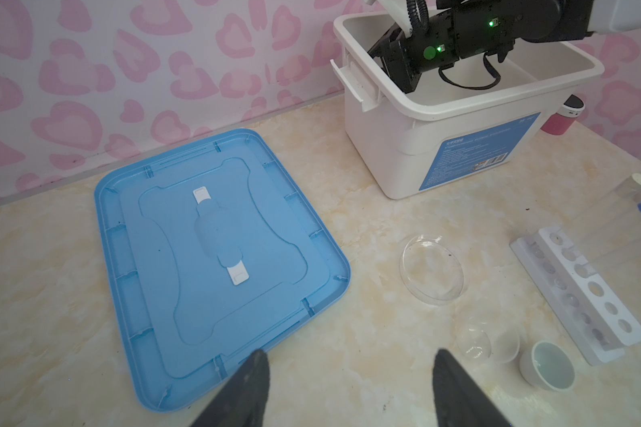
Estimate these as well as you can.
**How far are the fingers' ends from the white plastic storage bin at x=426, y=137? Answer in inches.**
10.9 inches

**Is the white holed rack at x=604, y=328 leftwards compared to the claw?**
nope

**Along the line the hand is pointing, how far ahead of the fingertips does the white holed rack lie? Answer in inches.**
5.7 inches

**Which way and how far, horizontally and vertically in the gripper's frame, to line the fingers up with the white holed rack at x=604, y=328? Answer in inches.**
right 11.2 inches / down 6.1 inches

